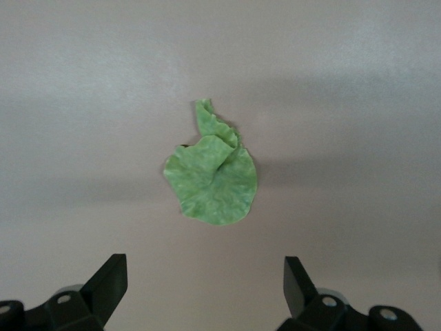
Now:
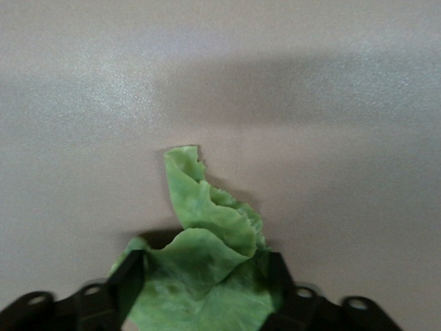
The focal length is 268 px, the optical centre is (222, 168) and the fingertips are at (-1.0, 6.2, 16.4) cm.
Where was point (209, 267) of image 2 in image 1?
[216, 154]
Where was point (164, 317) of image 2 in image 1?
[192, 186]
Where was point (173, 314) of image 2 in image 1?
[197, 185]
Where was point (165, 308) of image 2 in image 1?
[193, 181]
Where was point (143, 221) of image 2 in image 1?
[182, 138]
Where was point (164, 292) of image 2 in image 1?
[193, 170]
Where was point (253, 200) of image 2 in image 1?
[236, 125]
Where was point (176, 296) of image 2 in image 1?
[198, 175]
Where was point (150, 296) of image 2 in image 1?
[186, 175]
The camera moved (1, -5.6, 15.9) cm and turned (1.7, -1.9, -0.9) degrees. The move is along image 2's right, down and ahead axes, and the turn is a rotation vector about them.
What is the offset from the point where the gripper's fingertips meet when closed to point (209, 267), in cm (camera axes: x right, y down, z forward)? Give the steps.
Match in image 1: (216, 154)
Lens distortion: small
Corrected for the turn = (216, 154) rotated by (-1.7, 1.9, 0.9) degrees = (225, 162)
Shift in y = 162 - 267 = -105 px
Pixels from centre = 162 - 168 = -6 px
Depth = (focal length * move down - pixels from centre * move ahead) / shift = (268 * (-5.6) - (-6) * 15.9) / (-105) = (-1500.8 - (-95.4)) / (-105) = -1405.4 / (-105) = 13.4 cm
Right of the camera = (x - centre x) * depth / focal length = (209 - 222) * 13.4 / 268 = -0.7 cm
Down from the camera = (y - centre y) * depth / focal length = (267 - 168) * 13.4 / 268 = 5.0 cm
From the fingertips = (right, down, depth) - fingertips = (-0.7, 5.0, 13.4) - (-1.0, 6.2, 16.4) = (0.3, -1.2, -3.0) cm
Between the fingers? maybe
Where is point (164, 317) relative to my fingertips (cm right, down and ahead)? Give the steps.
Match in image 1: (192, 186)
Lens distortion: small
Corrected for the turn = (192, 186) rotated by (-1.7, 1.9, 0.9) degrees = (201, 194)
Shift in y = 194 - 317 = -123 px
Pixels from centre = 194 - 168 = 26 px
Depth = (focal length * move down - pixels from centre * move ahead) / shift = (268 * (-5.6) - 26 * 15.9) / (-123) = (-1500.8 - 413.4) / (-123) = -1914.2 / (-123) = 15.6 cm
Right of the camera = (x - centre x) * depth / focal length = (164 - 222) * 15.6 / 268 = -3.4 cm
Down from the camera = (y - centre y) * depth / focal length = (317 - 168) * 15.6 / 268 = 8.7 cm
From the fingertips = (right, down, depth) - fingertips = (-3.4, 8.7, 15.6) - (-1.0, 6.2, 16.4) = (-2.4, 2.5, -0.8) cm
Between the fingers? no
